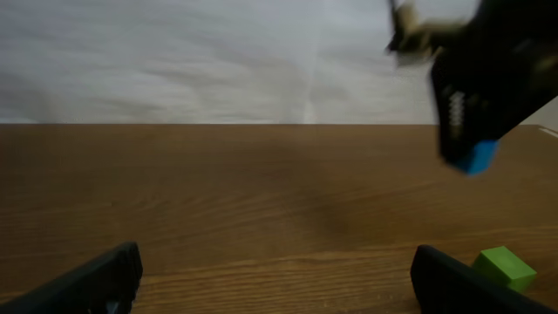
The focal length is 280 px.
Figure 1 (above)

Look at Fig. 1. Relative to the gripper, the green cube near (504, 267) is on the right.
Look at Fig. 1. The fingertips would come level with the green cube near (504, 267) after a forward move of ten centimetres.
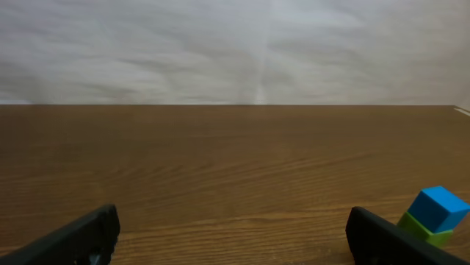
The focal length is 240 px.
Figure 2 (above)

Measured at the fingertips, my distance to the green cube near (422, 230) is twenty-two centimetres.
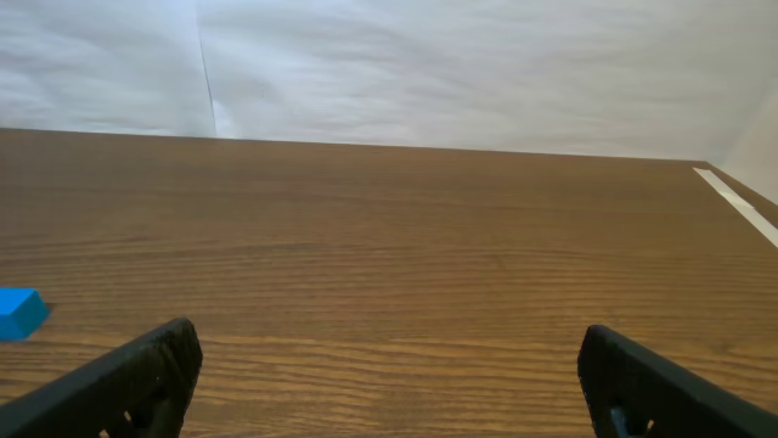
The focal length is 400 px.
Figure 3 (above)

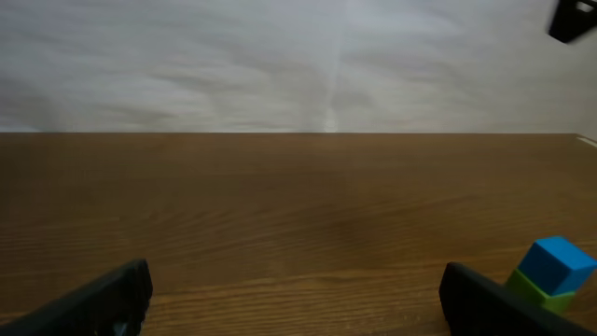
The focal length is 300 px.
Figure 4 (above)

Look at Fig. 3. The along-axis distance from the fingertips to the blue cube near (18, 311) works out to fourteen centimetres.
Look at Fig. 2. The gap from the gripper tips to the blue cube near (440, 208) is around twenty-one centimetres.
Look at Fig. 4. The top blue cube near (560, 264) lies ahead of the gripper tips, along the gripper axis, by nine centimetres.
